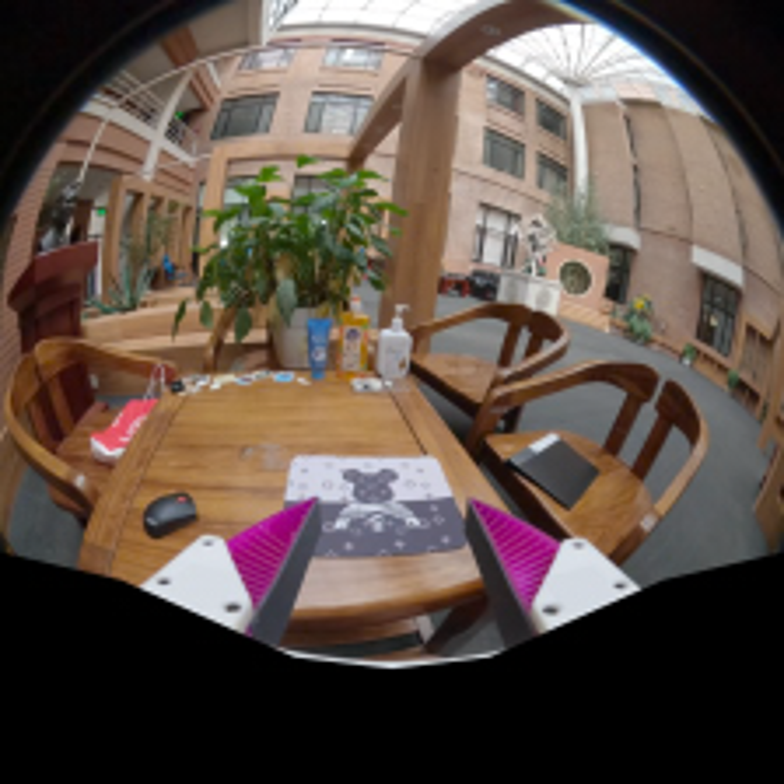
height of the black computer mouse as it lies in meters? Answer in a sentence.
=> I'd say 0.033m.
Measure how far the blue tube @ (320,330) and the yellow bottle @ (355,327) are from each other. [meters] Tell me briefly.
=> Straight line: 0.090m.
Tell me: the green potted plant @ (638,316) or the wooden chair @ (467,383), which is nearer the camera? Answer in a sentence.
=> The wooden chair is nearer.
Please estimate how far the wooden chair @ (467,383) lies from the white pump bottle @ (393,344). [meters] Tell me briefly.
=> Roughly 0.607m.
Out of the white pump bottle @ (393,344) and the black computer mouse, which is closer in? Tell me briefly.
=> The black computer mouse, I think.
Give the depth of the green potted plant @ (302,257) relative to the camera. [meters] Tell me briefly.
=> 1.116m.
